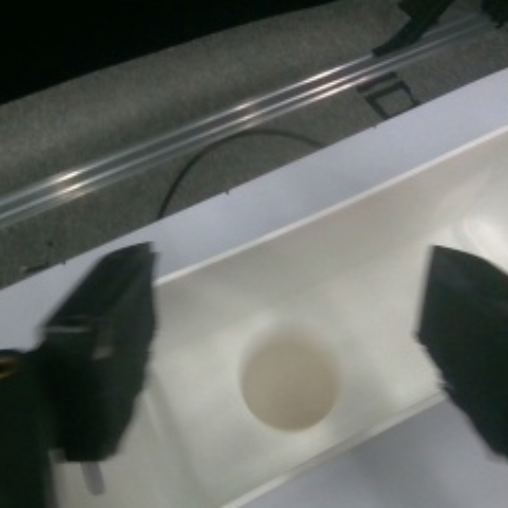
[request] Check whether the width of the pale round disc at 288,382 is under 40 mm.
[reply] No.
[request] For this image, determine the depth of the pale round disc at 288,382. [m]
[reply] That's 0.273 m.
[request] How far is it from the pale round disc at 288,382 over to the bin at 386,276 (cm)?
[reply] My estimate is 9.1 cm.
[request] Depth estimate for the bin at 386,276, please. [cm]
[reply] About 29.2 cm from the camera.
